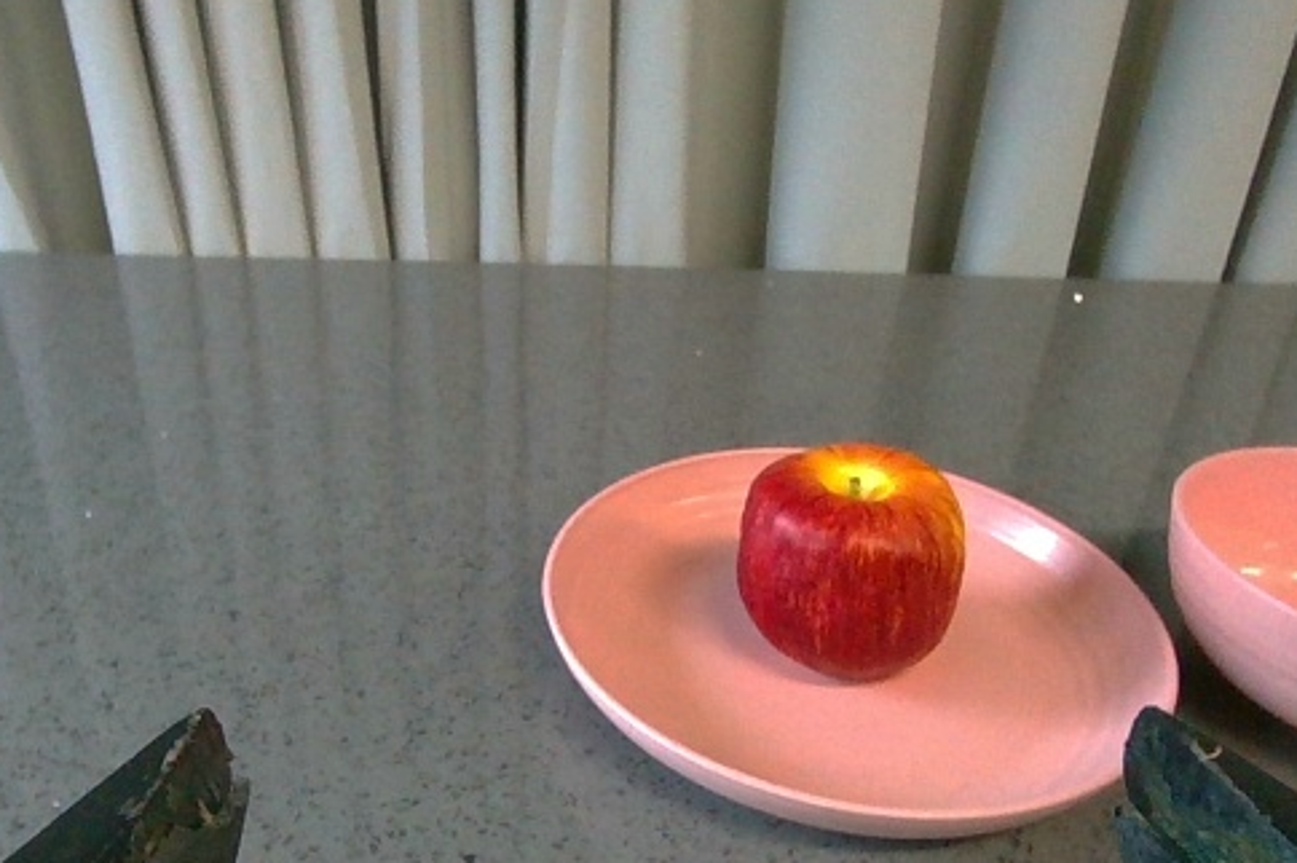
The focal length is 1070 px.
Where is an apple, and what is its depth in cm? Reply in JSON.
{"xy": [856, 556], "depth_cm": 30.1}
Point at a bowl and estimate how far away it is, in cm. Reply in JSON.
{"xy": [1287, 649], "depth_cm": 28.9}
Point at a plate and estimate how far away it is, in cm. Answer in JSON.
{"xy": [644, 676], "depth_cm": 33.7}
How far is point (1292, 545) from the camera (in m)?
0.38
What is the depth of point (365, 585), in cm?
39.0
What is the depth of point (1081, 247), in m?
0.74
